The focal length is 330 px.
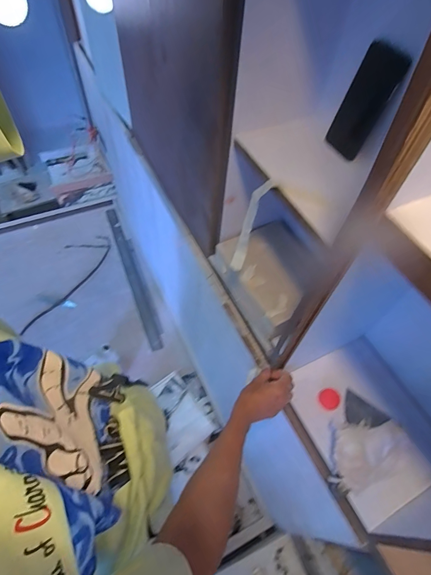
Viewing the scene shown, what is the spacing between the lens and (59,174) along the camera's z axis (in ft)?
6.640

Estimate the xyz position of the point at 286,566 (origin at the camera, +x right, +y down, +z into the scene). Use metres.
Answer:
(0.207, 0.815, 0.959)

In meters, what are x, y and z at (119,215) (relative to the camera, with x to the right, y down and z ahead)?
(-0.600, -0.445, 2.039)

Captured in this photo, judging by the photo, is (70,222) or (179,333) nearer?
(179,333)

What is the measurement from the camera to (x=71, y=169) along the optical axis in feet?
6.576

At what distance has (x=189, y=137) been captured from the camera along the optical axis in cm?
82.2

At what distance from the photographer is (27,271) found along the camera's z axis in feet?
5.605

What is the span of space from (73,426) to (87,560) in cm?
11.8

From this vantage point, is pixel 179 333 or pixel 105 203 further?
pixel 105 203

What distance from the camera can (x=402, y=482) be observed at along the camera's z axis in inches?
24.25

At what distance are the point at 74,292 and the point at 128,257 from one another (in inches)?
14.23

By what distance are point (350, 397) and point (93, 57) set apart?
6.170ft

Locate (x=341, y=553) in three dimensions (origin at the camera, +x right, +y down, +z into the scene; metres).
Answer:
(0.400, 0.844, 1.041)

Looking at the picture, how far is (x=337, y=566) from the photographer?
1.018 metres

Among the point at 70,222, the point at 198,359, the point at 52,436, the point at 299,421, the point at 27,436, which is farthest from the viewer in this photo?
the point at 70,222

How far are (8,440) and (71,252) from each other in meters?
1.754

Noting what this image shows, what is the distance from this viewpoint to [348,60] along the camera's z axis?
2.007 ft

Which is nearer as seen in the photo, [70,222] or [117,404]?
[117,404]

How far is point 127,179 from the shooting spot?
1.946 meters

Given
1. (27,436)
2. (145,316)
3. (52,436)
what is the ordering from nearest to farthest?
(27,436), (52,436), (145,316)

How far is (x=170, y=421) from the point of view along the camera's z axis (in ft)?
4.404

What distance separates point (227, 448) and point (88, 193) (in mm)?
1834

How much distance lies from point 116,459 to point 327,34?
750 millimetres
